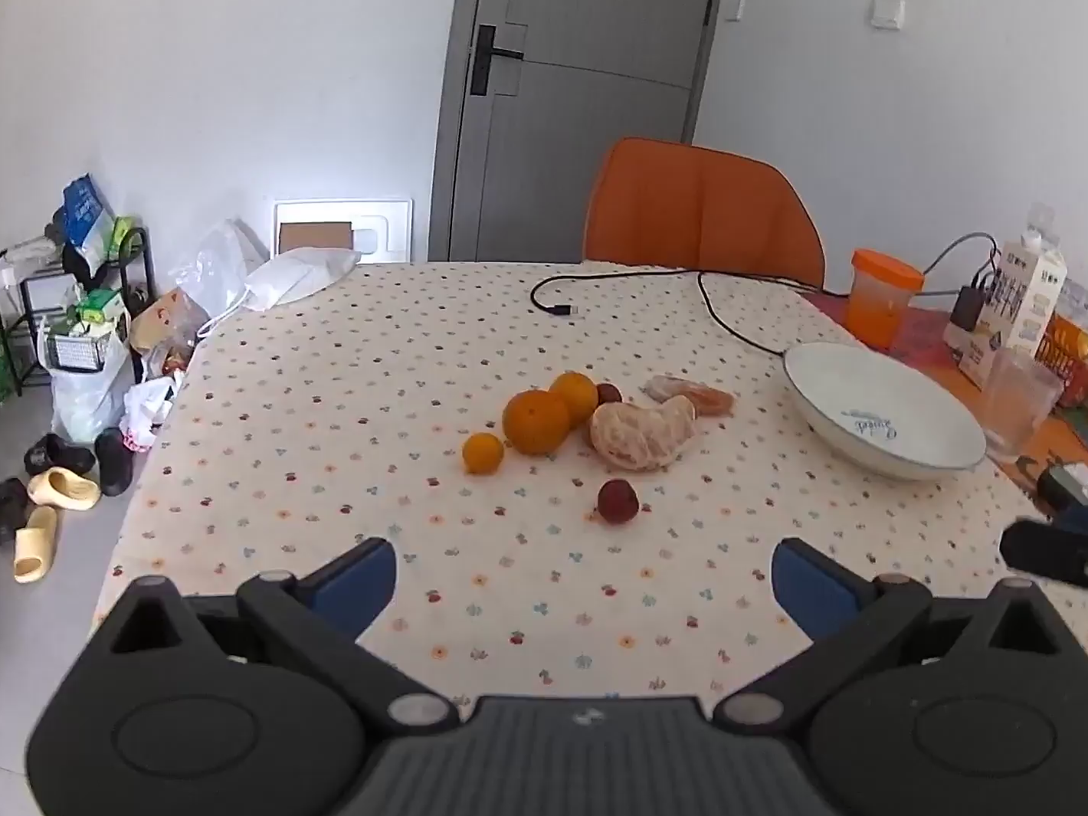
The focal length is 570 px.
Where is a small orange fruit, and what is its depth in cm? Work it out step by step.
Pixel: (536, 416)
Edges: (502, 422), (569, 422)
Span in the image = 569 - 502 = 67 px
True span ≈ 4.3 cm
Distance = focal length * true span / span in the image = 570 * 4.3 / 67 = 36.6 cm
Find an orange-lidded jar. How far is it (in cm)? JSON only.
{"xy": [885, 284], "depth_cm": 63.4}
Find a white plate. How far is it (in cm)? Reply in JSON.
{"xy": [885, 416], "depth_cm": 49.3}
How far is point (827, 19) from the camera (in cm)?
117.0
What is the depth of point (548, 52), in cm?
156.9
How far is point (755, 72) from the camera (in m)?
1.495
